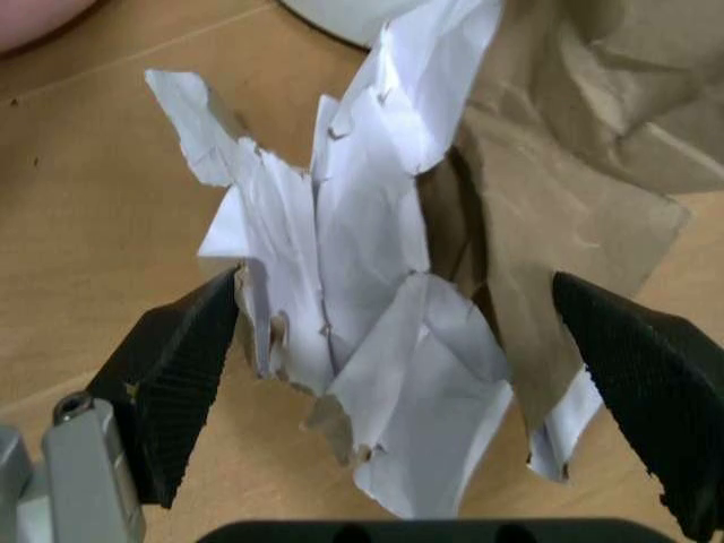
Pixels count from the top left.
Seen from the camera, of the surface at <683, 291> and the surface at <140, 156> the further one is the surface at <140, 156>.
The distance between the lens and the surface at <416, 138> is 4.9 inches.
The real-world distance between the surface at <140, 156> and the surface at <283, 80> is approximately 3.1 inches.
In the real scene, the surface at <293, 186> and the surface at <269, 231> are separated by 0.5 inches, point to point.
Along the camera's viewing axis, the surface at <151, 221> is 7.0 inches out.
